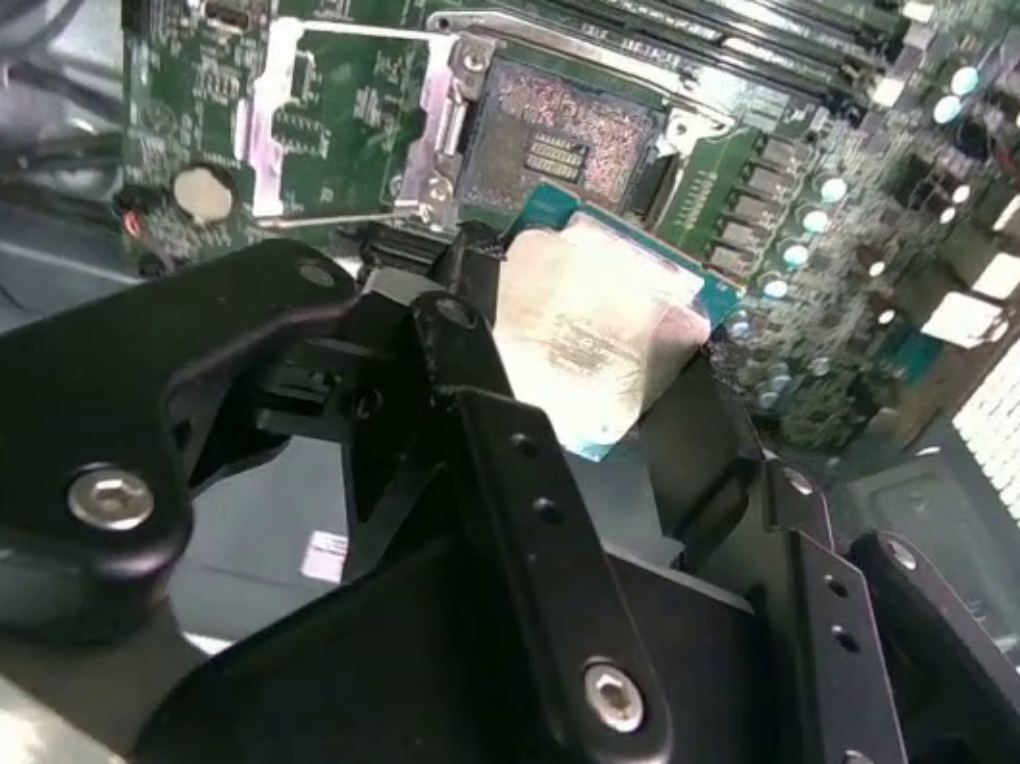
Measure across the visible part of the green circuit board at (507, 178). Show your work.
Actual span ≈ 30.6 cm
Edge pixels: (126, 178), (1009, 178)
Apparent span = 1009 - 126 = 883 px
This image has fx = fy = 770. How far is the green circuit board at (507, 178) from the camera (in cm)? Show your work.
Depth = focal length * actual span / apparent span = 770 * 30.6 / 883 = 26.7 cm
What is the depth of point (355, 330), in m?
0.10
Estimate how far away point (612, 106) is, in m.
0.24
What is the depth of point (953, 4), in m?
0.23
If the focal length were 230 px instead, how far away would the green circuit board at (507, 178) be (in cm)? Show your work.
Depth = focal length * actual span / apparent span = 230 * 30.6 / 883 = 8.0 cm
